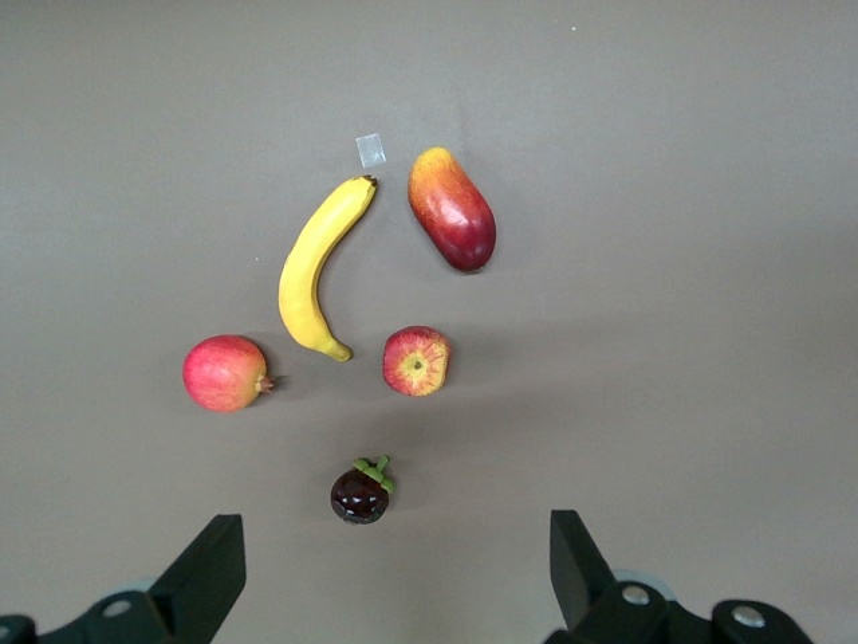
Dragging the red fruit at x=224, y=369 to the right in the image: toward the centre or away from the centre? toward the centre
If the red fruit at x=224, y=369 and the apple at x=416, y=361 were both pushed leftward across the camera's view, which of the apple or the red fruit at x=224, y=369 would be in the lead? the red fruit
